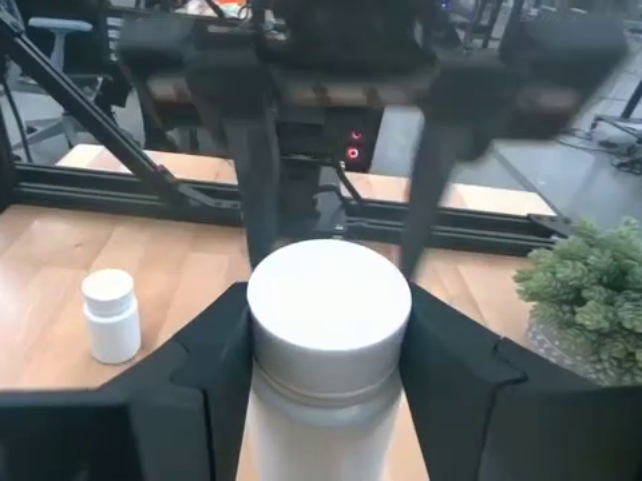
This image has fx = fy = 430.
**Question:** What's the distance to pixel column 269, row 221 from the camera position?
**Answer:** 18.8 centimetres

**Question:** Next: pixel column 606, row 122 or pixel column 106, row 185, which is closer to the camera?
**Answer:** pixel column 106, row 185

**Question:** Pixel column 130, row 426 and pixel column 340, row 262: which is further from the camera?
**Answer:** pixel column 340, row 262

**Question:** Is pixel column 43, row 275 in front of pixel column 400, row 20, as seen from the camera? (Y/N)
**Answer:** N

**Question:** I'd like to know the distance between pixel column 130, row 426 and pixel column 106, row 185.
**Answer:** 55.7 centimetres

